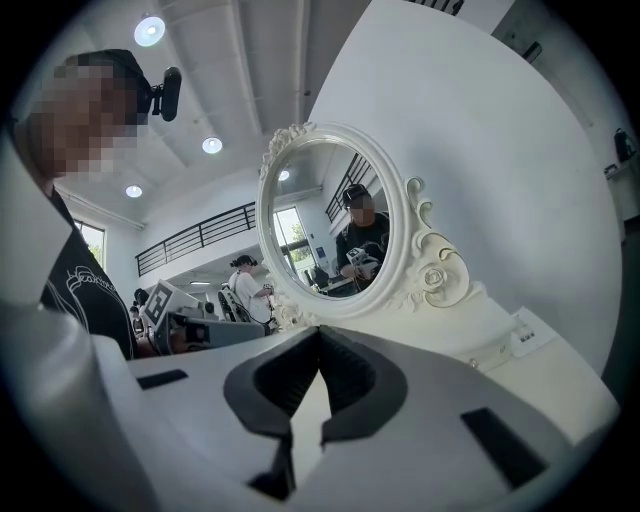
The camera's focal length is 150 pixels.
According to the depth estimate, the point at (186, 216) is 3858 mm from the camera.
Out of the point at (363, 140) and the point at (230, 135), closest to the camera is the point at (363, 140).
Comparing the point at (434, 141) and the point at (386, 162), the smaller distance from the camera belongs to the point at (386, 162).
